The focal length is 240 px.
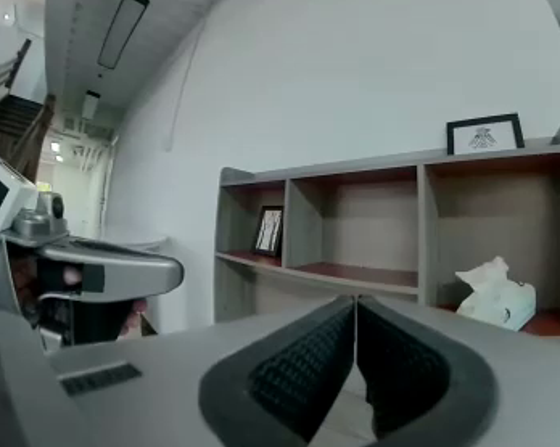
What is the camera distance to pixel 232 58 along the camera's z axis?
1.133 m

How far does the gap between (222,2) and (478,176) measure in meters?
2.150

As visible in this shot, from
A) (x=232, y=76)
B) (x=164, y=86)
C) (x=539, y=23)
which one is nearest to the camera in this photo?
(x=539, y=23)

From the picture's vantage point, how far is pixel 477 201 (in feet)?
1.185

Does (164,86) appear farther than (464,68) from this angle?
Yes

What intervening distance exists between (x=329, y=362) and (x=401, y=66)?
0.649 meters

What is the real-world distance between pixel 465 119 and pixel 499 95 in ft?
0.304

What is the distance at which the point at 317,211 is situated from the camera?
62.7 centimetres

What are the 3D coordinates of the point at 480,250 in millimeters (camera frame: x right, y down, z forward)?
(368, 67, 359)

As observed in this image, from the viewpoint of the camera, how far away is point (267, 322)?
8.7 centimetres

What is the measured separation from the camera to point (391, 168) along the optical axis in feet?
1.243

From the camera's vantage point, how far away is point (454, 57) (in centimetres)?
37.1

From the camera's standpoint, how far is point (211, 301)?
3.515 feet

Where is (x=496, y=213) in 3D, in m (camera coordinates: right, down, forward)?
(0.395, -0.004, 0.335)

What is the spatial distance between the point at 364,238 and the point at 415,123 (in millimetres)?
301

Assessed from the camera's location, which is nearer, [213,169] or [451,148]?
[451,148]

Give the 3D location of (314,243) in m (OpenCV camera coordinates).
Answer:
(0.085, 0.052, 0.621)

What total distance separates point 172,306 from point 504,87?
5.607ft

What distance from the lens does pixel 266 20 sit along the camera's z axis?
0.962 meters

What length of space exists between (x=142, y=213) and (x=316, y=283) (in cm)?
180.9

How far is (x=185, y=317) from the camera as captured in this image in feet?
4.207

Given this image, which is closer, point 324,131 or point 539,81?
point 539,81

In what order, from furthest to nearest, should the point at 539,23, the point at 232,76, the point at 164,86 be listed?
1. the point at 164,86
2. the point at 232,76
3. the point at 539,23
